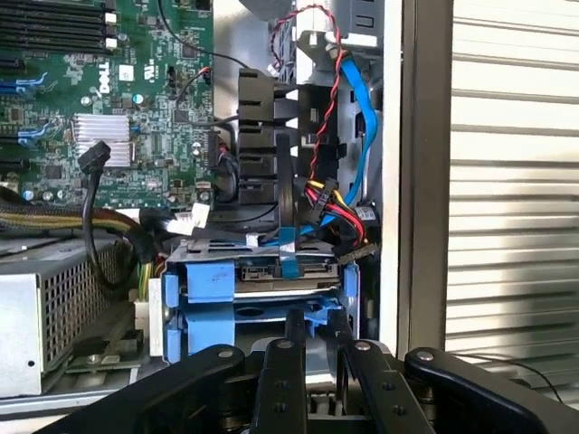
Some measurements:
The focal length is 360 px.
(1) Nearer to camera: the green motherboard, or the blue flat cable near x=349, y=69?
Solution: The blue flat cable.
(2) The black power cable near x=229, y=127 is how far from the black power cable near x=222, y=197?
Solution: 66 millimetres.
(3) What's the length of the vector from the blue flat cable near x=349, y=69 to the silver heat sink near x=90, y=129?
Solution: 225 millimetres.
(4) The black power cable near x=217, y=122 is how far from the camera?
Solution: 305 millimetres.
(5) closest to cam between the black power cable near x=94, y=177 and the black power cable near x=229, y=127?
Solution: The black power cable near x=94, y=177.
